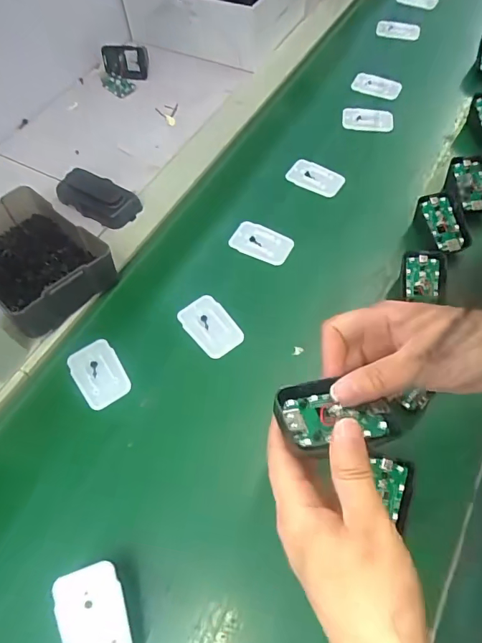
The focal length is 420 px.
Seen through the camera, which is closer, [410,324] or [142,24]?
[410,324]

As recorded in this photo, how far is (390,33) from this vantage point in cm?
69.6

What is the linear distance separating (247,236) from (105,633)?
0.390 m

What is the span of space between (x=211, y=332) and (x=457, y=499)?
0.971 ft

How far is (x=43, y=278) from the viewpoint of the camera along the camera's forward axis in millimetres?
450

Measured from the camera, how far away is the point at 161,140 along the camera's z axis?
22.70 inches

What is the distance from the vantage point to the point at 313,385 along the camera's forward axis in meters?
0.251

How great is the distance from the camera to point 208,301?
0.448 meters

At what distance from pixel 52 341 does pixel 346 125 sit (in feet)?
1.560

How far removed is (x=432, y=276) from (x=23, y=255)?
1.419 ft

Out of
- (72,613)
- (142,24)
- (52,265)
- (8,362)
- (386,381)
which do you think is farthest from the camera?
(142,24)

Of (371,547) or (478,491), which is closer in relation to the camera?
(371,547)

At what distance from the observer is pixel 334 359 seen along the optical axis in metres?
0.271

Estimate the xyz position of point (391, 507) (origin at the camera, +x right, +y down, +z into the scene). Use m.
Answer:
(0.117, 0.145, 0.328)

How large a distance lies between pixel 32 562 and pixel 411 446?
0.400m

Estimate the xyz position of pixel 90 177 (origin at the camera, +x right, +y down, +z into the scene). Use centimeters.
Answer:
(-18.5, -17.7, 51.9)

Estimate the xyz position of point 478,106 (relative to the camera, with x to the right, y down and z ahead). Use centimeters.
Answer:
(31.2, -28.2, 55.2)

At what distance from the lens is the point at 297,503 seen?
0.210 m

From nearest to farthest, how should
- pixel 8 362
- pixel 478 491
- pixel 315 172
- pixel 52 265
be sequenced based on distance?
pixel 478 491, pixel 8 362, pixel 52 265, pixel 315 172

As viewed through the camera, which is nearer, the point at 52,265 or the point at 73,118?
the point at 52,265

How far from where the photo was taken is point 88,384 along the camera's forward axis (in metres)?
0.409

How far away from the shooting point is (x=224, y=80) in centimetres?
62.1

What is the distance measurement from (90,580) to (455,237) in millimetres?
466
